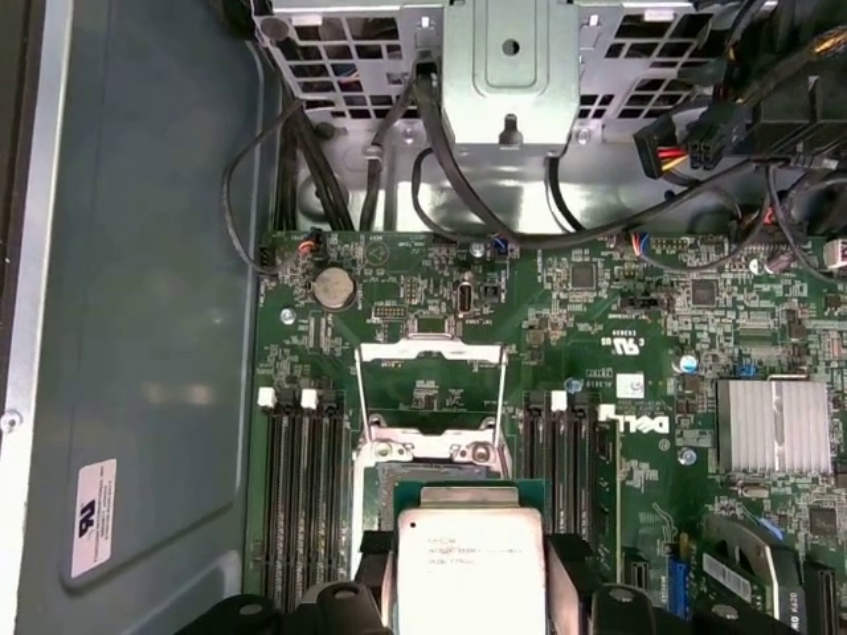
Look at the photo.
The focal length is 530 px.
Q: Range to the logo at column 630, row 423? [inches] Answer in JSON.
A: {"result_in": 9.8}
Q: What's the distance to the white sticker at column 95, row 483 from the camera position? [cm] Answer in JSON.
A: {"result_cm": 15.0}
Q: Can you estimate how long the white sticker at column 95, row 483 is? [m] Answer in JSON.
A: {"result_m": 0.030}
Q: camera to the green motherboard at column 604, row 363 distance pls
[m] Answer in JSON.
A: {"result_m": 0.253}
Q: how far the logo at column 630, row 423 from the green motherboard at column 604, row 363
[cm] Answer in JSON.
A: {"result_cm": 3.1}
